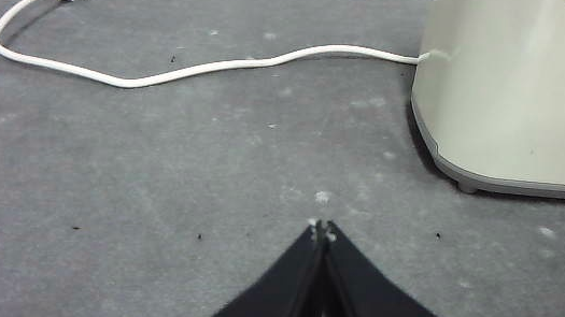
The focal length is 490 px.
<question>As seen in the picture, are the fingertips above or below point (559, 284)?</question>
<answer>The fingertips appear above point (559, 284) in the picture.</answer>
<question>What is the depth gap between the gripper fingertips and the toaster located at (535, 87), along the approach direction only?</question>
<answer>Depth-wise, along the approach, the toaster located at (535, 87) lies in front of the fingers by 6.2 inches.</answer>
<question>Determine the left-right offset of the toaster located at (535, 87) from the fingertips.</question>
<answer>The lateral move that lines the hand up with the toaster located at (535, 87) is 4.8 inches right.</answer>
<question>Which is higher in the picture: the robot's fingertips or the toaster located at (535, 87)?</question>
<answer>The toaster located at (535, 87) is higher in the picture.</answer>
